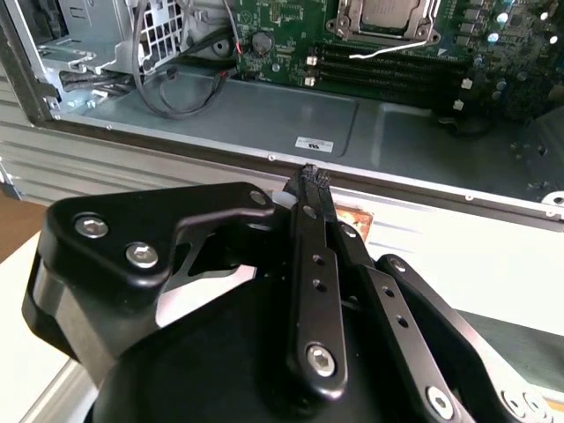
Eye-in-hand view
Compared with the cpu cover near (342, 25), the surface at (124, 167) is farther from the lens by 0.24 meters.
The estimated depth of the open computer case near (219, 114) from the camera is 0.32 meters.
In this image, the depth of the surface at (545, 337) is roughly 1.70 meters.
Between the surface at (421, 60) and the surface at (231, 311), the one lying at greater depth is the surface at (421, 60).
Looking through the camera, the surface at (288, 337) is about 0.07 meters away.
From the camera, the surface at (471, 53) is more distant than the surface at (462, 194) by 0.08 meters.
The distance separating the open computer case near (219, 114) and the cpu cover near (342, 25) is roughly 0.14 meters.
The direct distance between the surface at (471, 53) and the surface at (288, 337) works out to 0.33 meters.
